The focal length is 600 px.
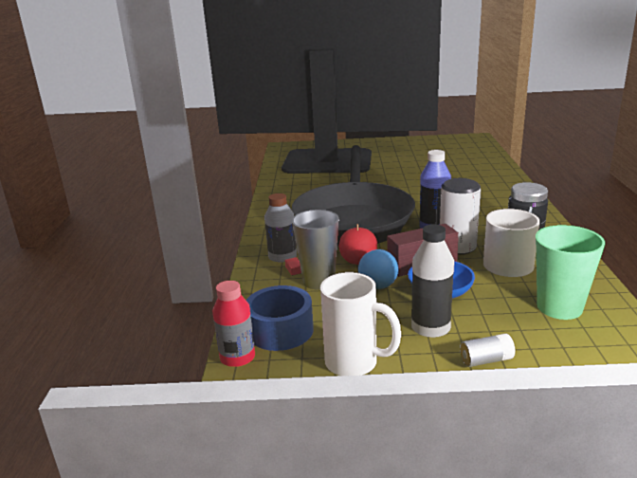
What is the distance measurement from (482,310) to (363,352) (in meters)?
0.23

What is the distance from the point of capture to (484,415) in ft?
1.27

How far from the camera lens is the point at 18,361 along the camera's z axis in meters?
2.11

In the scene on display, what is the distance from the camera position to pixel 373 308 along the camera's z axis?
744mm

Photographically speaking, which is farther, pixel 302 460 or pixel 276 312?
pixel 276 312

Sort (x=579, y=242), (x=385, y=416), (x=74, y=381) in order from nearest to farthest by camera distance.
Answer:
(x=385, y=416), (x=579, y=242), (x=74, y=381)

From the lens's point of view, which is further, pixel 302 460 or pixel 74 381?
pixel 74 381

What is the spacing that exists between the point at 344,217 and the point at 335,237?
277mm

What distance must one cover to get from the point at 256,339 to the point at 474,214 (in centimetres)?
43.8

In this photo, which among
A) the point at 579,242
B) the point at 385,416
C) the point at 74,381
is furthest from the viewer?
the point at 74,381

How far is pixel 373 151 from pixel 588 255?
87.1 centimetres

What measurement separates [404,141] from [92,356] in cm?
130.4

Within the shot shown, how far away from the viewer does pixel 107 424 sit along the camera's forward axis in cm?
39.3

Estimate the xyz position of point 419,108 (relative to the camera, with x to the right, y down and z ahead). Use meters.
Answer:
(0.245, -0.316, 1.455)

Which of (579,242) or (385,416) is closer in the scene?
(385,416)

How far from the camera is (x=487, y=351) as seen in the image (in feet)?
2.51

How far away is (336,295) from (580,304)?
1.165ft

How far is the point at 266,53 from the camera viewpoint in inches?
56.66

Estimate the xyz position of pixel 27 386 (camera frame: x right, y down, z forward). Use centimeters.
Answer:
(-94.6, 47.9, 198.4)

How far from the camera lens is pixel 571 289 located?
834 mm

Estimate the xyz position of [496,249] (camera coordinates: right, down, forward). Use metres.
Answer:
(0.289, 0.017, 0.973)

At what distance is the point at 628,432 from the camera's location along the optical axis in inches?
15.52

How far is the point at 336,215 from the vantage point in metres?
0.96
